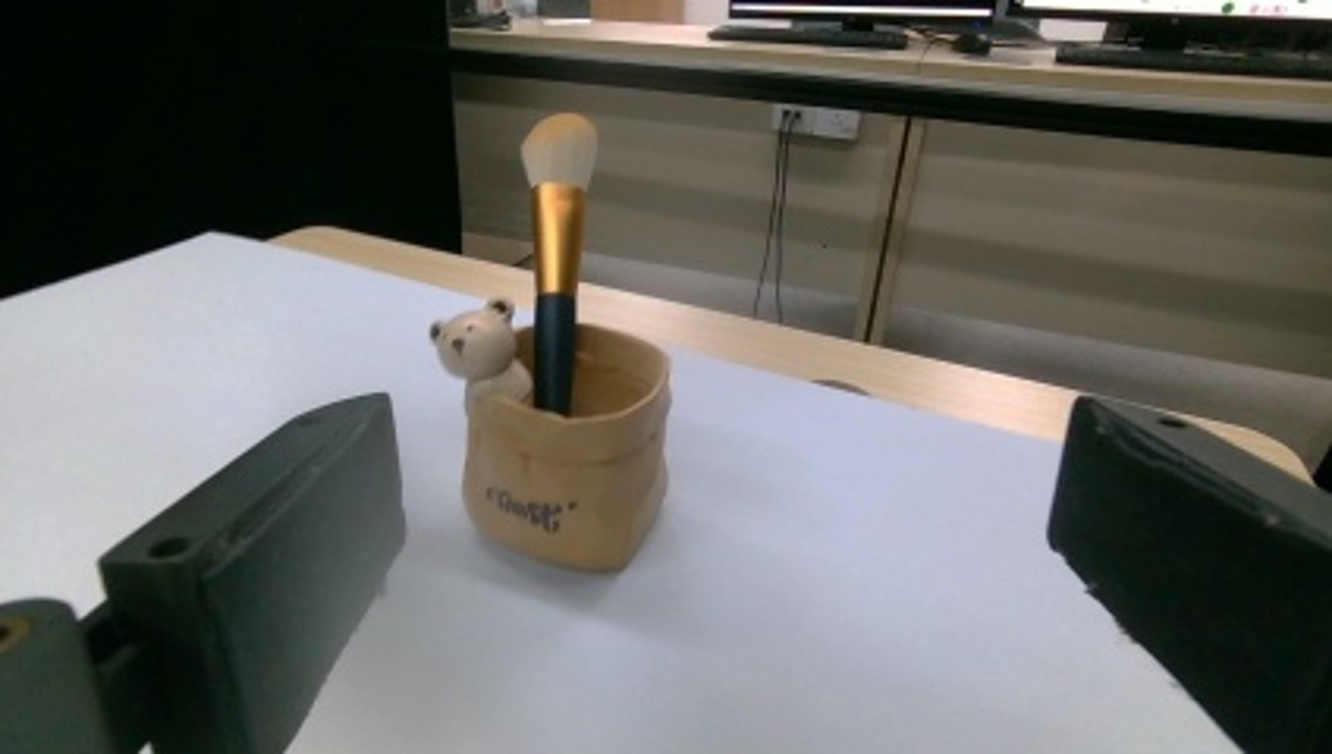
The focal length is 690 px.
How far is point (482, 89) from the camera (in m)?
1.616
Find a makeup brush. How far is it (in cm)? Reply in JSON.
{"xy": [560, 139], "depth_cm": 27.8}
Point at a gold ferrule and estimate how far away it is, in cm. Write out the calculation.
Location: (557, 196)
Endpoints: (557, 183), (557, 290)
Apparent span = 290 - 183 = 107 px
True span ≈ 4.4 cm
Distance from the camera = focal length · true span / apparent span = 690 · 4.4 / 107 = 28.4 cm
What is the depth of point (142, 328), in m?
0.436
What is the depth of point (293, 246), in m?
0.624
